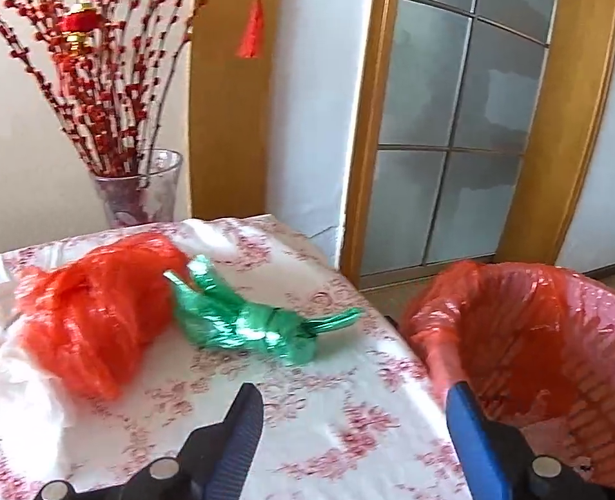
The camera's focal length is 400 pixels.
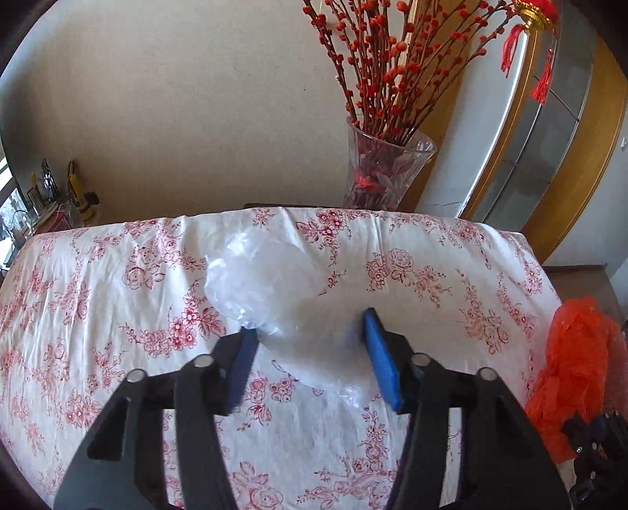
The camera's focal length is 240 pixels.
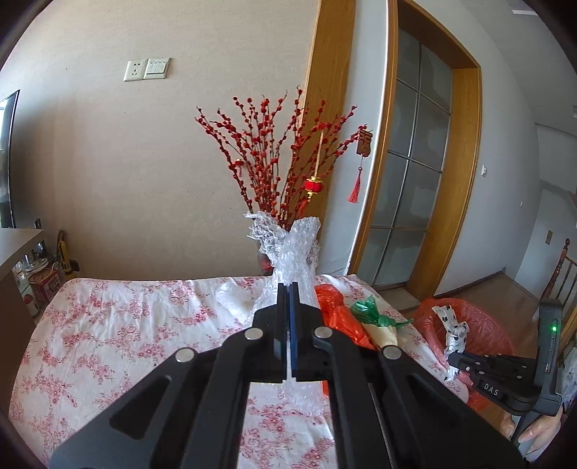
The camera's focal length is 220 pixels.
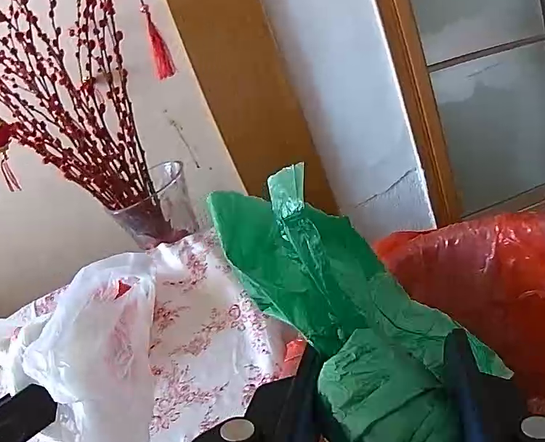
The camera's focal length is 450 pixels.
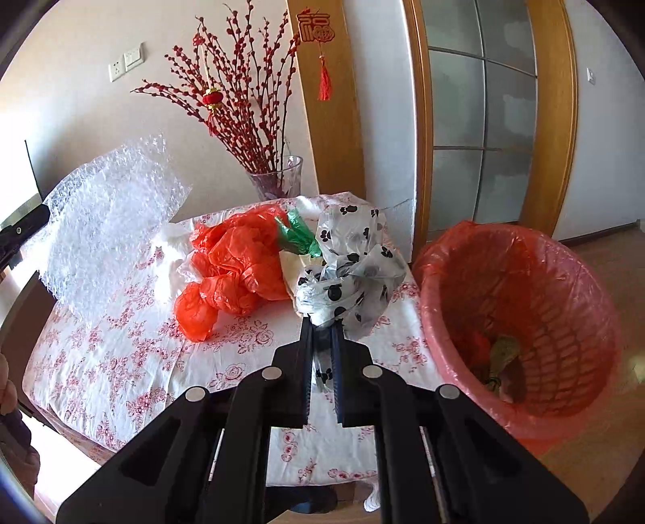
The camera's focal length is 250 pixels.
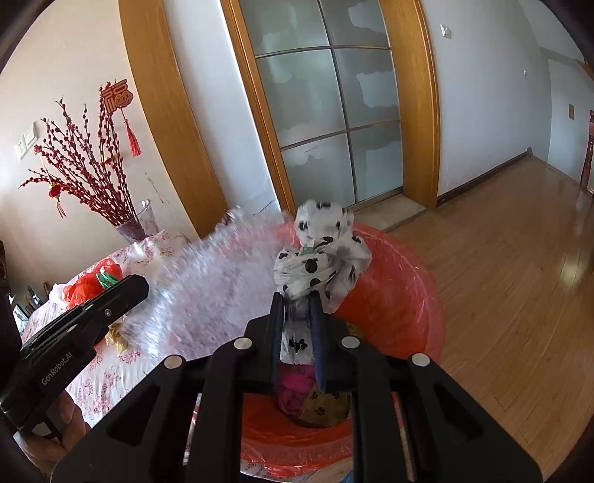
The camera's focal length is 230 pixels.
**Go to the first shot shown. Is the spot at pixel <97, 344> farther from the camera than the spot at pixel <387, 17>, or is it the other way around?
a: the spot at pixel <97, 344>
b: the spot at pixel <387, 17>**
b

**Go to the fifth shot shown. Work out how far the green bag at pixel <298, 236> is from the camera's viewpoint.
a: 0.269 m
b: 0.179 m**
a

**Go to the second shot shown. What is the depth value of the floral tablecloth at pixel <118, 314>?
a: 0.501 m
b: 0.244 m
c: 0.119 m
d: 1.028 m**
c

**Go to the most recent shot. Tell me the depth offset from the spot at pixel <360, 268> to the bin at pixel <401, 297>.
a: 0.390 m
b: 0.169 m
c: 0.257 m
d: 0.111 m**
d

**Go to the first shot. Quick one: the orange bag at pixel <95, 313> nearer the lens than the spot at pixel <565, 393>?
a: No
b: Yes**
b

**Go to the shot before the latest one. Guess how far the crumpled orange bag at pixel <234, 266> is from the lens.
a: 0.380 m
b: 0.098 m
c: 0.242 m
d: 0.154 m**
c

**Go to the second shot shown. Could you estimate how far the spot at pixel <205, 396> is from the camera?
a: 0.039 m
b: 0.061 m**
b

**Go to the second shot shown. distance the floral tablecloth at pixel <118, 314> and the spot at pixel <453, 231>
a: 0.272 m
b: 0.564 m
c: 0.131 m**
a

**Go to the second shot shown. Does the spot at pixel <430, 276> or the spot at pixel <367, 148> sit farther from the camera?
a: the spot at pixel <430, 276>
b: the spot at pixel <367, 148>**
b

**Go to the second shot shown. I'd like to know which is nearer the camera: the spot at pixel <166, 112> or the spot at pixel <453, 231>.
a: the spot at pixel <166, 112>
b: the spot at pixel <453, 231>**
b

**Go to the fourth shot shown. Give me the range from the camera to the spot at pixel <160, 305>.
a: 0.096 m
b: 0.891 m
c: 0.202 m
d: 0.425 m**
d

